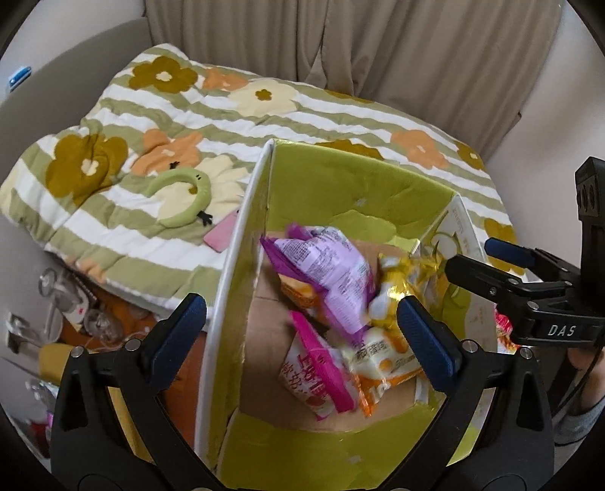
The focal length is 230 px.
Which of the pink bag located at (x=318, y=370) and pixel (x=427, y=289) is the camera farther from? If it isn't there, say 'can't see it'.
pixel (x=427, y=289)
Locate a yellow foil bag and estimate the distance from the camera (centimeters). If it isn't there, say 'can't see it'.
(x=401, y=276), 22.4 cm
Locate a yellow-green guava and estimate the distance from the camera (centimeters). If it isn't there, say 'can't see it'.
can't see it
